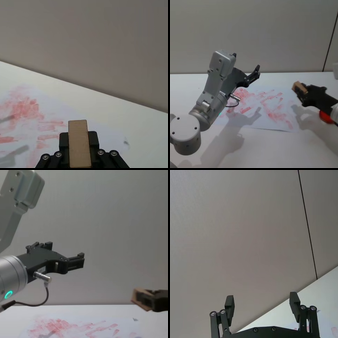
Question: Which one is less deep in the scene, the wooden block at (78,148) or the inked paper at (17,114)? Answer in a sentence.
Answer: Of the wooden block at (78,148) and the inked paper at (17,114), the one in front from the camera's view is the wooden block.

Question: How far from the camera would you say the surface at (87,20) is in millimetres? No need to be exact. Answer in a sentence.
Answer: The distance from the camera to the surface at (87,20) is 376 mm.

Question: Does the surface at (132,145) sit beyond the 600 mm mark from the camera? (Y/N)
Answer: N

